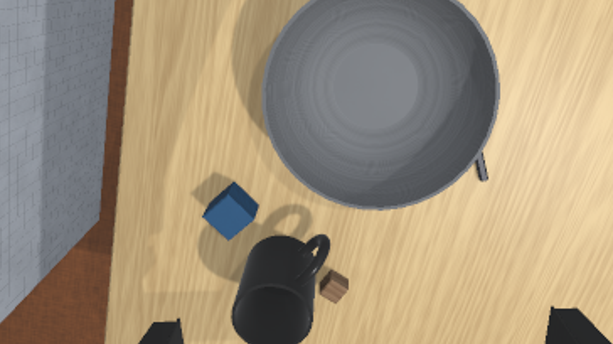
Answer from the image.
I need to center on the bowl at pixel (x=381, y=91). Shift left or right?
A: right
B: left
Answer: A
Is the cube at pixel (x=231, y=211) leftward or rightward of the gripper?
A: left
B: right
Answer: A
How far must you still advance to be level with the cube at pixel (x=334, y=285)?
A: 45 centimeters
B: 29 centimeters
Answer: B
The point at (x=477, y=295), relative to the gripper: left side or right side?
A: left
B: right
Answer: B
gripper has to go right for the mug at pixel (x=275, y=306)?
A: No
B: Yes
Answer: A
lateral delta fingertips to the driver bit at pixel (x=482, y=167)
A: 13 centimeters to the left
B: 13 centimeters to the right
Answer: B
